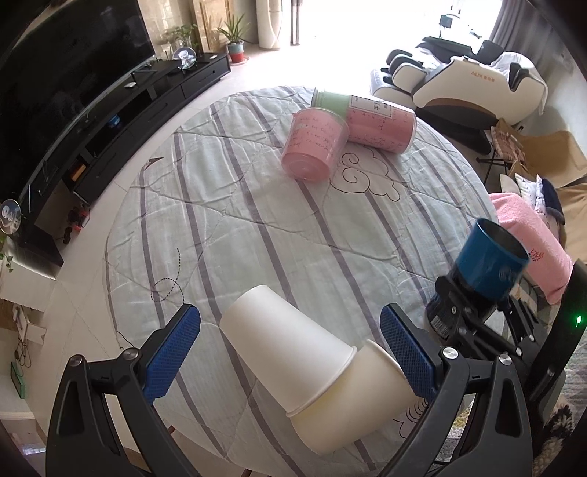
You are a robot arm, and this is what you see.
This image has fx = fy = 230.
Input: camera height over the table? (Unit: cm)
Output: 20.7 cm
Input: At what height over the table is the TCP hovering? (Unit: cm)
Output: 7.2 cm
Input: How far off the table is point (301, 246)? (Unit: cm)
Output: 0.0 cm
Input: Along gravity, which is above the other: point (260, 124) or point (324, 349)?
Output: Point (324, 349)
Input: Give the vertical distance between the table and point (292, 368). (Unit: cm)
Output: 6.3 cm
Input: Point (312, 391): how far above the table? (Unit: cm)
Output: 6.9 cm
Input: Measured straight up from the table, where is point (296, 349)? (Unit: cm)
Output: 6.1 cm
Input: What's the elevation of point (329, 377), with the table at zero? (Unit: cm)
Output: 6.9 cm
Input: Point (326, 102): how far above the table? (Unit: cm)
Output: 5.6 cm
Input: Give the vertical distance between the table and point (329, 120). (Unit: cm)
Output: 5.4 cm
